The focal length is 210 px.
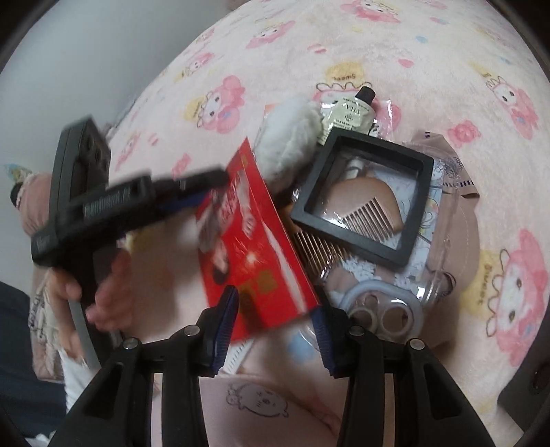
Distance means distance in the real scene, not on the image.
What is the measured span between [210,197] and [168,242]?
0.074 m

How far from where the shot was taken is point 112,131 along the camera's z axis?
2.788 feet

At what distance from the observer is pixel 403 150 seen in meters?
0.097

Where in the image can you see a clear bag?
(437,268)

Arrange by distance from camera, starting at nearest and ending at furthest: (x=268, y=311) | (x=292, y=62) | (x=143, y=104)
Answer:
(x=268, y=311) → (x=292, y=62) → (x=143, y=104)

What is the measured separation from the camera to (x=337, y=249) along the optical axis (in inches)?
4.71

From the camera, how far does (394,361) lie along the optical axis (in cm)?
6.1

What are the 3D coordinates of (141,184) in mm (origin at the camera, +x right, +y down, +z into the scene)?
(-72, -27, 100)

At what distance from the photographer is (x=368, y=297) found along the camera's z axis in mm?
101

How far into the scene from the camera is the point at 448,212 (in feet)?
0.305

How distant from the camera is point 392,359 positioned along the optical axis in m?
0.062

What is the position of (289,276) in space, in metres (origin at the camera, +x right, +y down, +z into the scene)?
(0.009, 0.021, 0.107)

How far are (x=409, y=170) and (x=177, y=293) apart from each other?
206mm

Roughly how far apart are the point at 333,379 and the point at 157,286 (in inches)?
7.24

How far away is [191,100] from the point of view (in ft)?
0.787

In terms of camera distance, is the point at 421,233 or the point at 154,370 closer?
the point at 154,370

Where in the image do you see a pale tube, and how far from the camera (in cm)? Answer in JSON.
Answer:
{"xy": [350, 110], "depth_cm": 12.5}

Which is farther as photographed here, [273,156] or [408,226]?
[273,156]

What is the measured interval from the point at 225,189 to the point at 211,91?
0.171m
